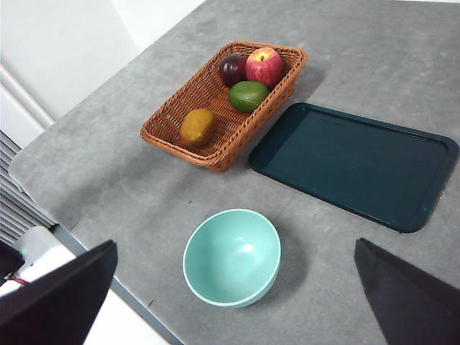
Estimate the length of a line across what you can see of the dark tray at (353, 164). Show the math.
Real span ≈ 26.7 cm
Opposite edges: (275, 123), (441, 192)
Span in pixels = √((441 - 275)² + (192 - 123)²) = 180 px
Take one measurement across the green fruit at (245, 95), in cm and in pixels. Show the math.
Real span ≈ 6.2 cm
Opposite edges: (234, 107), (259, 82)
Span in pixels = √((259 - 234)² + (107 - 82)²) = 35 px
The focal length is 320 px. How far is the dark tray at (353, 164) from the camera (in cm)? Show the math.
Depth = focal length × real span / span in pixels = 320 × 26.7 / 180 = 47.5 cm
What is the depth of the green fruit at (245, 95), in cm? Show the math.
Depth = focal length × real span / span in pixels = 320 × 6.2 / 35 = 56.7 cm
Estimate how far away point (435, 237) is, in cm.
37.9
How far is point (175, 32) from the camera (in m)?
0.91
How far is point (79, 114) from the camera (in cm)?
78.0
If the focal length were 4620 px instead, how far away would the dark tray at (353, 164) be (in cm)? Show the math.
Depth = focal length × real span / span in pixels = 4620 × 26.7 / 180 = 685.3 cm
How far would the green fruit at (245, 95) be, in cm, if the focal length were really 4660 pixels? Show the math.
Depth = focal length × real span / span in pixels = 4660 × 6.2 / 35 = 825.5 cm
